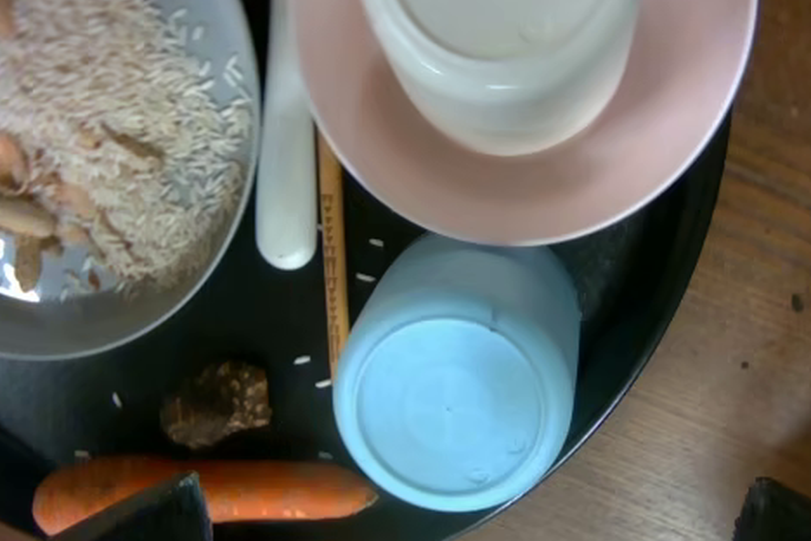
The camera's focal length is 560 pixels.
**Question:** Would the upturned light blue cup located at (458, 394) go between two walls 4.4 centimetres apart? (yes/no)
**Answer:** no

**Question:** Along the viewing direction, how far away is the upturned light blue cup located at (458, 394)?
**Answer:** about 137 millimetres

